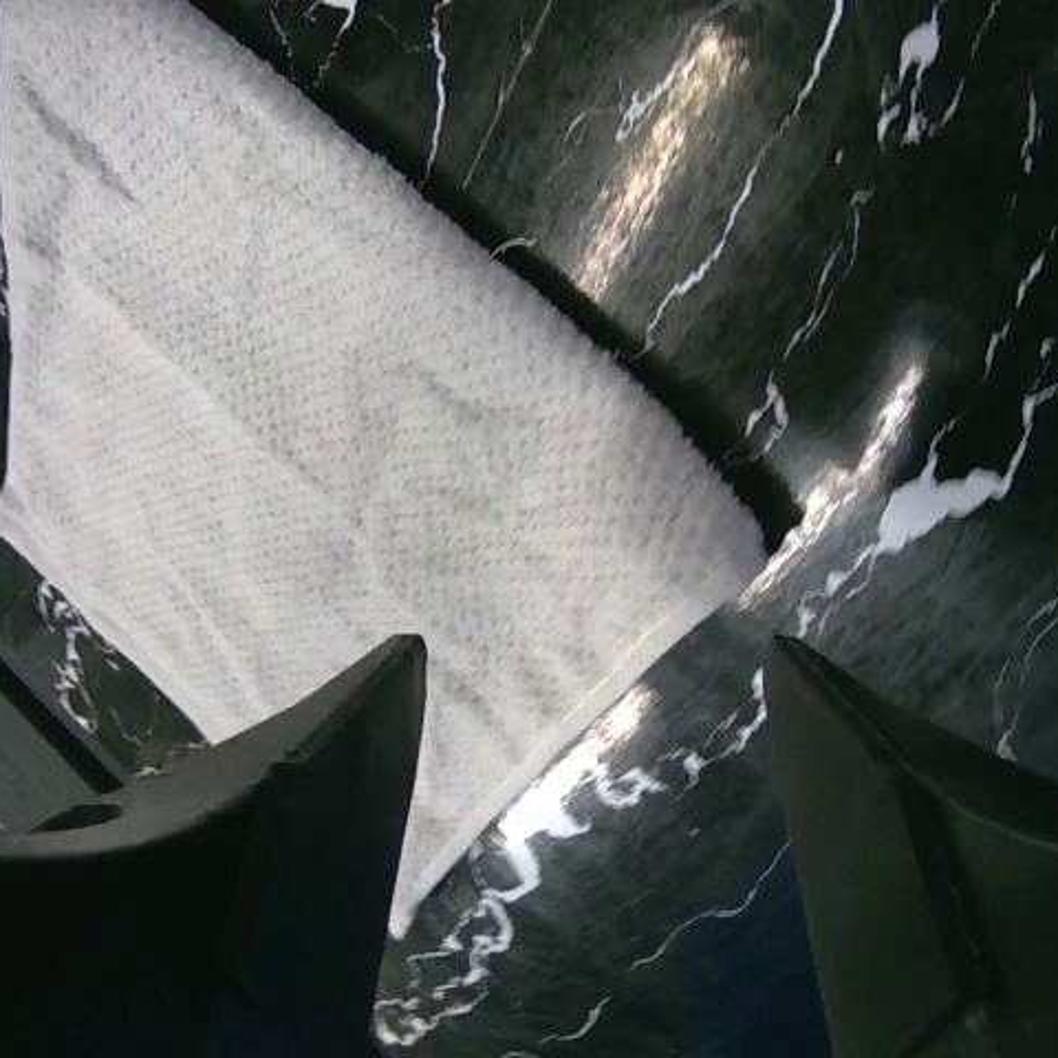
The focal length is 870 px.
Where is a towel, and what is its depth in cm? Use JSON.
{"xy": [309, 435], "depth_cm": 24.7}
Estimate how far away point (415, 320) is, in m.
0.208
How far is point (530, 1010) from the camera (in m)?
0.321
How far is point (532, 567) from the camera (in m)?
0.221
